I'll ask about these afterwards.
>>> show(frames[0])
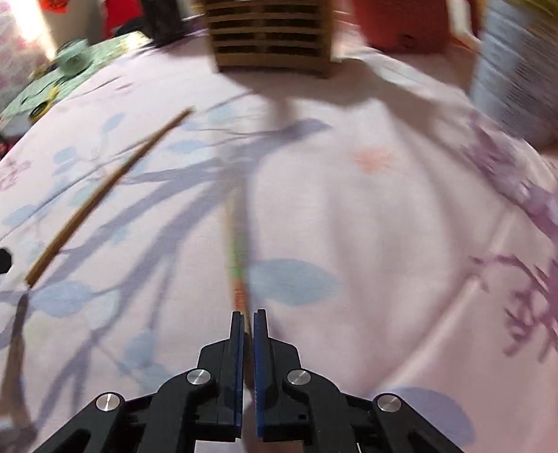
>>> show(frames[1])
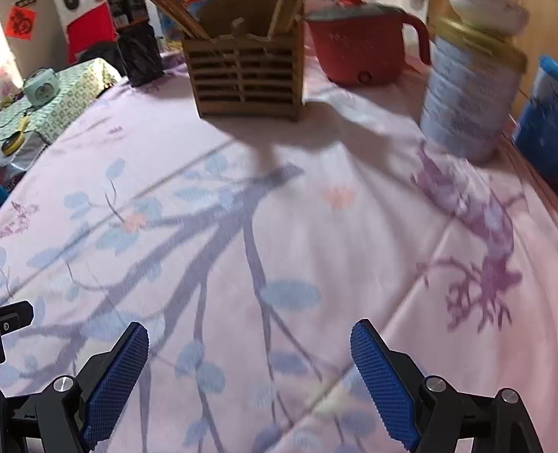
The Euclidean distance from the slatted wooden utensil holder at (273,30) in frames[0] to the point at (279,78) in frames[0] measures 6 centimeters.
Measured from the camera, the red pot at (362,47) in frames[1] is 36 centimeters away.
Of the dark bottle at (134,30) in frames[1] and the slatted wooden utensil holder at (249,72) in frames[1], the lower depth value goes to the slatted wooden utensil holder.
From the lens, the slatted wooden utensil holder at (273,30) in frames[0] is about 26 centimeters away.
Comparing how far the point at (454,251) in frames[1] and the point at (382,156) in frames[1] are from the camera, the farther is the point at (382,156) in frames[1].
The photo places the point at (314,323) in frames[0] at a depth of 13 centimeters.
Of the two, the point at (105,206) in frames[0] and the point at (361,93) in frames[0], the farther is the point at (361,93) in frames[0].
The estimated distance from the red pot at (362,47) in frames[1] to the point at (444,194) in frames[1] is 25 centimeters.
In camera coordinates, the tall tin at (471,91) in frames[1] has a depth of 26 centimeters.
